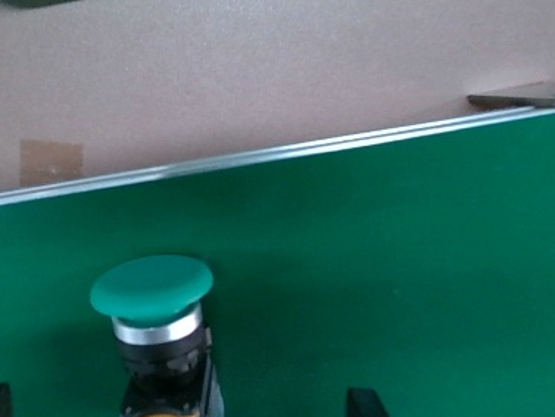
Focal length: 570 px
Between pixel (356, 67) and pixel (31, 189), the lens is nearest to pixel (31, 189).
Of the two, pixel (109, 377) and pixel (554, 2), the one nearest the camera is pixel (109, 377).
Going straight from pixel (109, 377) to pixel (499, 123) covers sixteen centimetres.
Relative to the camera, pixel (499, 123) sits at a depth of nineteen centimetres.
Pixel (379, 196) is at a depth of nineteen centimetres.
The distance from the camera to pixel (321, 271) is twenty centimetres.
